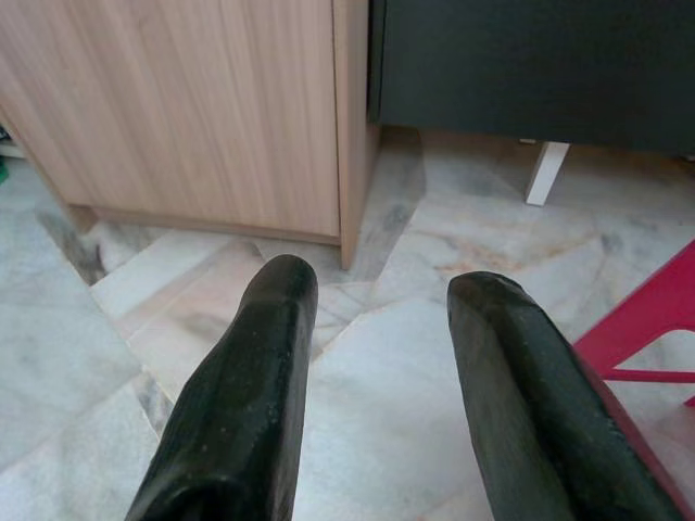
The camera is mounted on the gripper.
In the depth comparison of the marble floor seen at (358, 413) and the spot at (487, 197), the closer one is the marble floor seen at (358, 413).
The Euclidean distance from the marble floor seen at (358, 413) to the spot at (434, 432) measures 117 millimeters.
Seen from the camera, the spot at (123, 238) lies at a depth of 910 millimeters.
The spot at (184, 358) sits 734 millimeters from the camera.
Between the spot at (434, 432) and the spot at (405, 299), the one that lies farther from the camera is the spot at (405, 299).
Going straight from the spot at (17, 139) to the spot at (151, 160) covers 238 millimeters.
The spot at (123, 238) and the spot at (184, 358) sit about 334 millimeters from each other.
